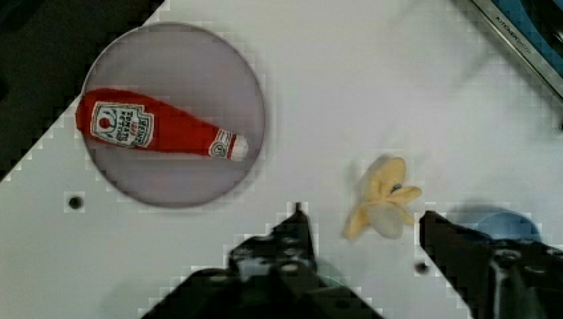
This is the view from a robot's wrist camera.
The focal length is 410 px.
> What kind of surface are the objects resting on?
They are on a smooth, pale white or light grey tabletop.
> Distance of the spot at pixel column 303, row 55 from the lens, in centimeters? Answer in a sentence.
Looking through the camera, the spot at pixel column 303, row 55 is about 57.6 cm away.
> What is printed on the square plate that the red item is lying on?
The plate under the red item is round, not square, and looks plain.
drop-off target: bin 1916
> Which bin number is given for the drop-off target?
Bin 1916
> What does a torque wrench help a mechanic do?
It helps tighten a bolt or nut to a specific torque.
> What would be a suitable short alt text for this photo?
Robot gripper above a tabletop with toy food
